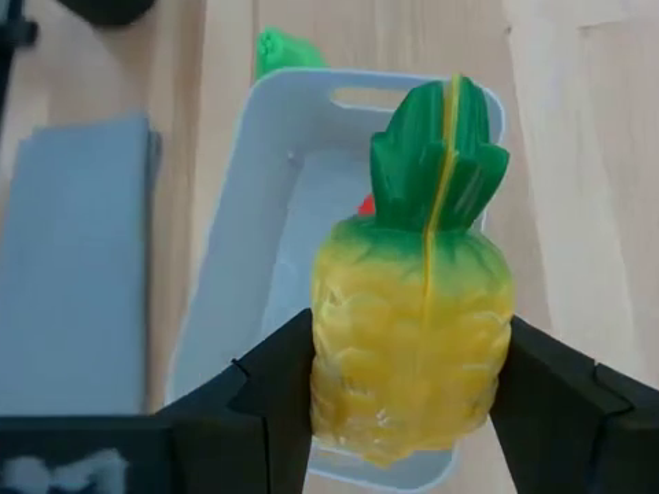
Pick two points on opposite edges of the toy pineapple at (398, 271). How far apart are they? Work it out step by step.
Physical span ≈ 3.7 cm
Edge pixels: (313, 271), (508, 271)
Apparent span = 508 - 313 = 195 px
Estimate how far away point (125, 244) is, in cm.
30.1
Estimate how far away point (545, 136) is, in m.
0.27
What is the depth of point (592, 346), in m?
0.25
